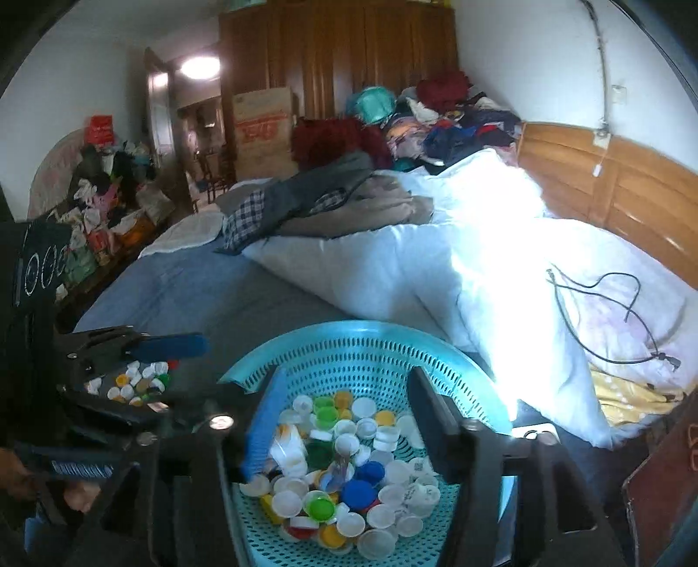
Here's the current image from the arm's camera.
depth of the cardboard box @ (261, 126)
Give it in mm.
~1423 millimetres

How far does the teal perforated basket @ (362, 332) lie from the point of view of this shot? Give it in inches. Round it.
~15 inches

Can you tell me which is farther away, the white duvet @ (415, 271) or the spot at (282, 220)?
the spot at (282, 220)

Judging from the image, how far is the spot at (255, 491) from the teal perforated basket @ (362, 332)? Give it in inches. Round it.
~10 inches

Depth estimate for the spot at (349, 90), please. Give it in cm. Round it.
~158 centimetres

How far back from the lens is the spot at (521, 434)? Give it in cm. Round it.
~30 centimetres

